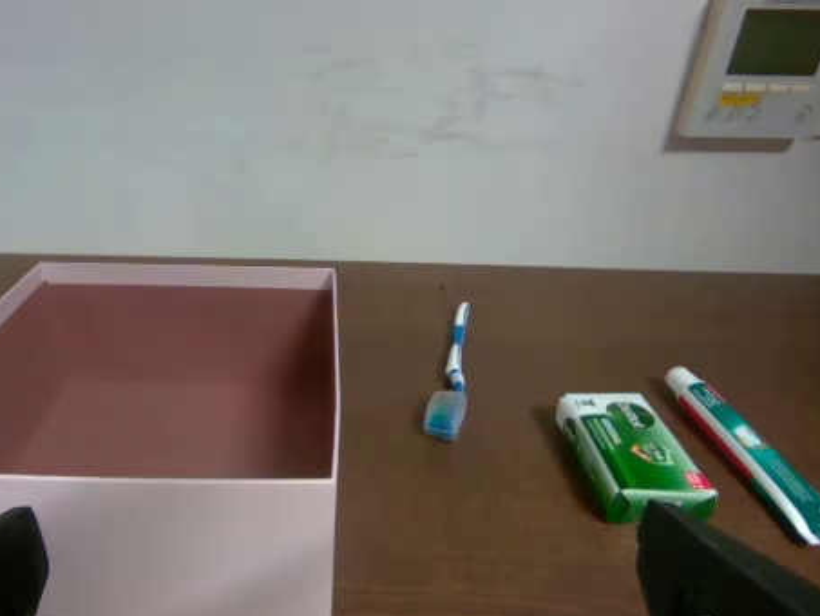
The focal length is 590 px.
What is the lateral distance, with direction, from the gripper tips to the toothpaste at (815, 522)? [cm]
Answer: right 25.9 cm
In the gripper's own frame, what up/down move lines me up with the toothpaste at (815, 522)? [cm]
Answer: down 15.3 cm
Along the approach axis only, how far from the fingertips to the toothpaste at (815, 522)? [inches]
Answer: roughly 6.6 in
